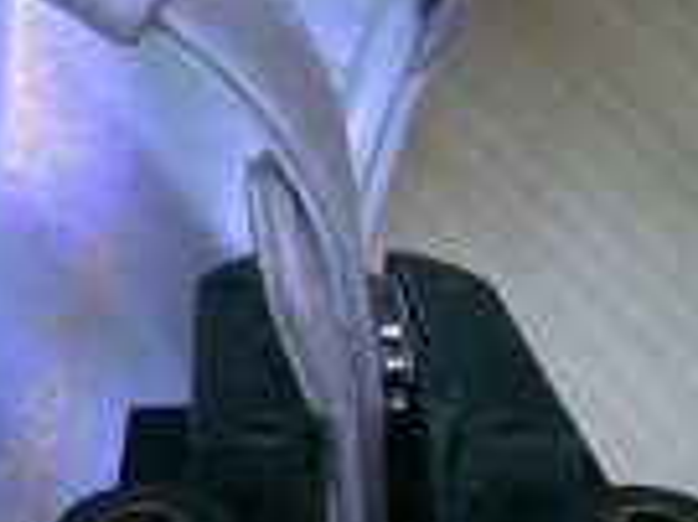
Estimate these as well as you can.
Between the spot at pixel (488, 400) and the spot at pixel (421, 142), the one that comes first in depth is the spot at pixel (488, 400).
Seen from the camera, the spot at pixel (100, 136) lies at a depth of 130 mm.
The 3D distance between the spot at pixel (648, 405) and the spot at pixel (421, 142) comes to 53 mm.
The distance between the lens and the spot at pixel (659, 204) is 177 mm.
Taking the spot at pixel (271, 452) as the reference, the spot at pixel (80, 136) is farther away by 53 mm.
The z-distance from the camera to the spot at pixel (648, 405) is 174 mm.
